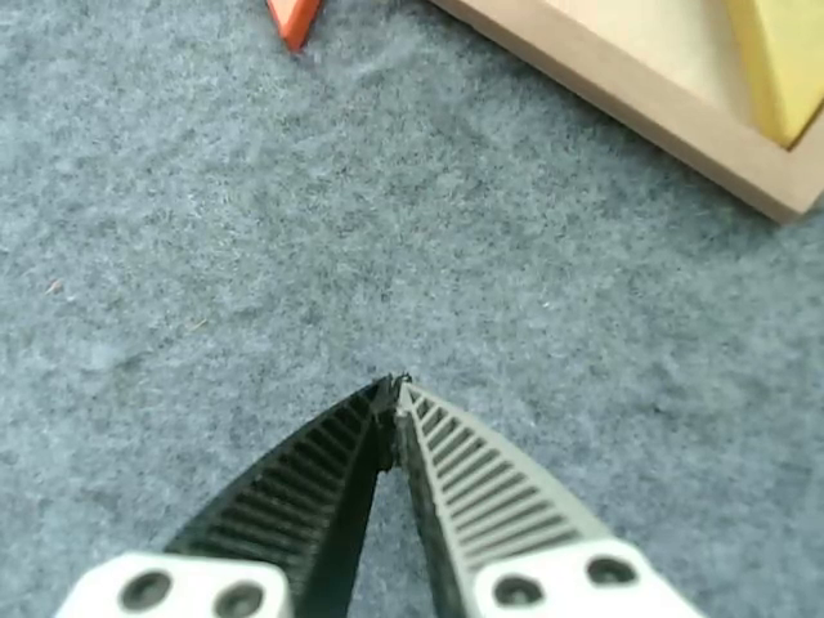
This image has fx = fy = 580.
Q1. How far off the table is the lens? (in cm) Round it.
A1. around 13cm

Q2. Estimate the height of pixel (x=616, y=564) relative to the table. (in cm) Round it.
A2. around 5cm

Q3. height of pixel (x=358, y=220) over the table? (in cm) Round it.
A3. around 0cm

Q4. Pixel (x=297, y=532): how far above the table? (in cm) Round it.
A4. around 5cm

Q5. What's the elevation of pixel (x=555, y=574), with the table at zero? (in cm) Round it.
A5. around 6cm

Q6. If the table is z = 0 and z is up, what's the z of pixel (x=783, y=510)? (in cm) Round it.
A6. around 0cm

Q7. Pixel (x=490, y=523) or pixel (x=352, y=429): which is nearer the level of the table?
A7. pixel (x=352, y=429)

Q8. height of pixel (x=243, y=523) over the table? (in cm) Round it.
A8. around 5cm

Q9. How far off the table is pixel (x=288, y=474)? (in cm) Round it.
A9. around 4cm

